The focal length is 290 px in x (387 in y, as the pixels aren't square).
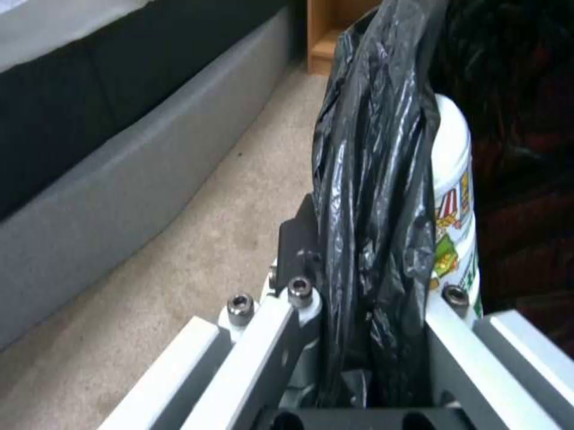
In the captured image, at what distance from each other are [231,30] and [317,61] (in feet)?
1.33

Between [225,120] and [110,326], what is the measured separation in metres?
0.42

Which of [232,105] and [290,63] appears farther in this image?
[290,63]

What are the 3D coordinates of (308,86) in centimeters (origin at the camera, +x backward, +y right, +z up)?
(-98.3, 7.7, 33.2)

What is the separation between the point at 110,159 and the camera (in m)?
0.49

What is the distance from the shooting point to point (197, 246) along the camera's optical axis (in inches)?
23.47

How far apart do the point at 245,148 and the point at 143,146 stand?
1.030 ft

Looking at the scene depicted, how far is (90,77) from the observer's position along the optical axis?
17.61 inches

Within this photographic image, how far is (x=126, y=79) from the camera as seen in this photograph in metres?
0.50

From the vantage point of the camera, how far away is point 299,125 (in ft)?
2.79

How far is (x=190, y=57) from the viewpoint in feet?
2.00

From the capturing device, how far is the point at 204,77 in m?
0.65

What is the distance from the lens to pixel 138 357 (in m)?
0.45

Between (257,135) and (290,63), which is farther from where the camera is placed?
(290,63)

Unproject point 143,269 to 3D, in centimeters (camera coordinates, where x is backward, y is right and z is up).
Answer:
(-55.9, -27.2, -7.5)

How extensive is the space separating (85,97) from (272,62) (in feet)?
1.88

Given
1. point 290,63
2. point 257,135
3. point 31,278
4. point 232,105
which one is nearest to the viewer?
point 31,278

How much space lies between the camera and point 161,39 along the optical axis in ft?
1.76

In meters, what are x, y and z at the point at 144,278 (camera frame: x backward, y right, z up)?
(-0.546, -0.264, -0.085)

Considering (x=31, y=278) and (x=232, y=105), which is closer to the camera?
(x=31, y=278)

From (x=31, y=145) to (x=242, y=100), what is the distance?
474 mm

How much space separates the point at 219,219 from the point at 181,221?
8.4 cm

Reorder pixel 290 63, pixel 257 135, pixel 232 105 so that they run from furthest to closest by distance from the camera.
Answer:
pixel 290 63
pixel 257 135
pixel 232 105
